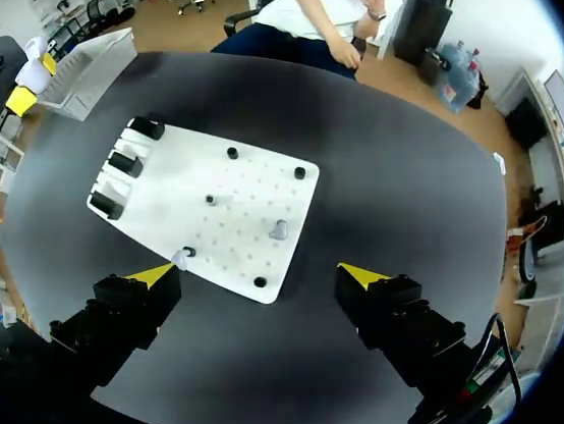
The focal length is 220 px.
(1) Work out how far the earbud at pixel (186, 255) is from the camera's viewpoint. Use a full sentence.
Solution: The camera sees the earbud at pixel (186, 255) at a depth of 20.0 cm.
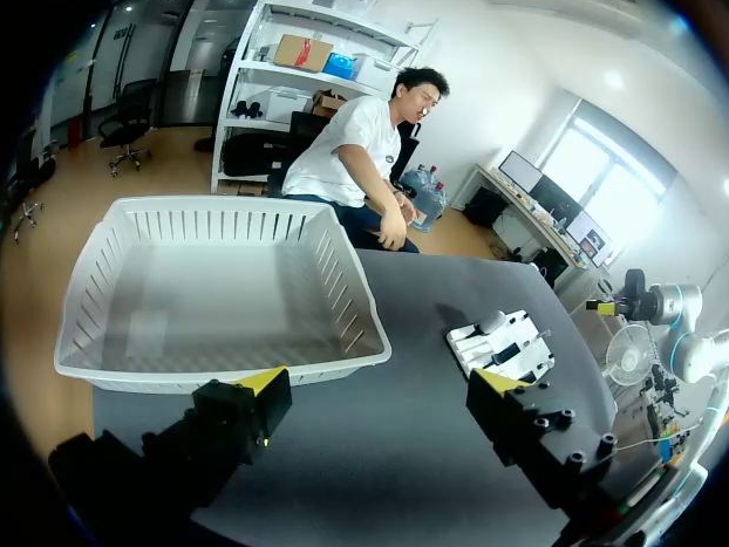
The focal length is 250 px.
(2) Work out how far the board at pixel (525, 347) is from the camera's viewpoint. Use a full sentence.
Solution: The camera sees the board at pixel (525, 347) at a depth of 41.6 cm.
